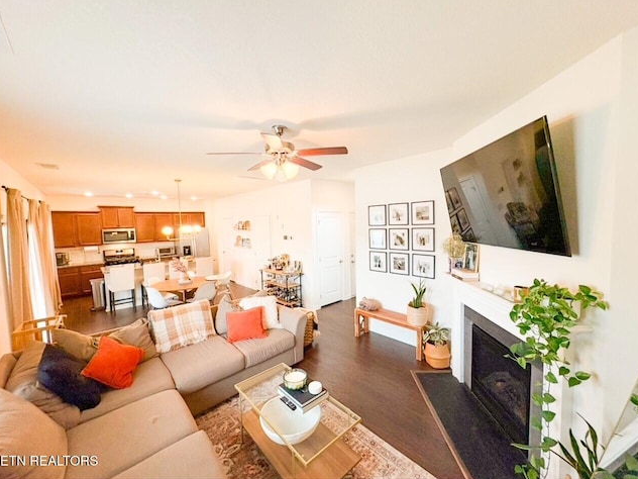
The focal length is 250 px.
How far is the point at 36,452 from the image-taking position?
1254mm

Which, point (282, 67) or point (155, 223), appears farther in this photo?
point (155, 223)

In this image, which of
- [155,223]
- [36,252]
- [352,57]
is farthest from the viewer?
[155,223]

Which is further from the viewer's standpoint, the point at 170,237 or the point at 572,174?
the point at 170,237

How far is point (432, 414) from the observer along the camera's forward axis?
2175 millimetres

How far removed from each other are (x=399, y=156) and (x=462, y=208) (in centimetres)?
140

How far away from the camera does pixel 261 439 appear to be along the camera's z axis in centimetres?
177

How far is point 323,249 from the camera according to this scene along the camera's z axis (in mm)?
5003

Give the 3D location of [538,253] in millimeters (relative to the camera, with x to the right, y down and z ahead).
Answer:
(1530, 96, 1711)

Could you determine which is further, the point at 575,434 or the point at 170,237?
the point at 170,237

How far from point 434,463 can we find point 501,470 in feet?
1.40

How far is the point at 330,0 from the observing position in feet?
3.33

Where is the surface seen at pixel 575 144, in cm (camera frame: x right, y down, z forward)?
(150, -56, 144)

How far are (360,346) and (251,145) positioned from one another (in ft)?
9.73

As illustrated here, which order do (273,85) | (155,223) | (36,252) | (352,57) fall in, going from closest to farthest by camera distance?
(352,57)
(273,85)
(36,252)
(155,223)

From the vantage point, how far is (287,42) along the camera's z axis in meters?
1.23

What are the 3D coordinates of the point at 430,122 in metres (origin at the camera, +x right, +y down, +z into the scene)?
(1.01, -1.06, 2.23)

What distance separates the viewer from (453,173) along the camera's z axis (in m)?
2.18

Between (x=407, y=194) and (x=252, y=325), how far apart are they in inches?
104

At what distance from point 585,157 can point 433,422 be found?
86.9 inches

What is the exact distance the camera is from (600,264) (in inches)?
52.2

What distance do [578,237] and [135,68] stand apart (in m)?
2.73

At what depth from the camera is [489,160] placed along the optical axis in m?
1.71
